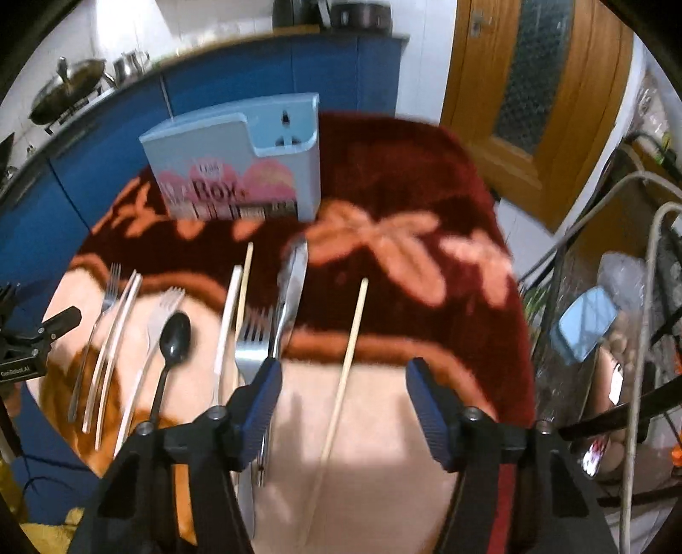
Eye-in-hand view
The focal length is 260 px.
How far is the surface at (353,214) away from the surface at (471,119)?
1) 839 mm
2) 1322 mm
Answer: 2) 1322 mm
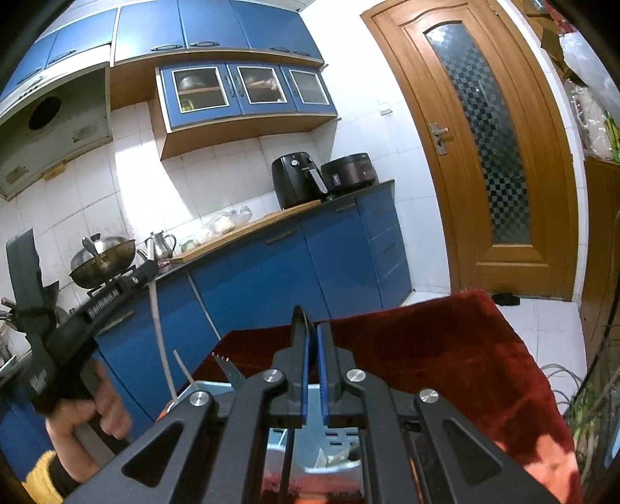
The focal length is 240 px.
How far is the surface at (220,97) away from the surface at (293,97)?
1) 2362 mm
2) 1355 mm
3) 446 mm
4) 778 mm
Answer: 3) 446 mm
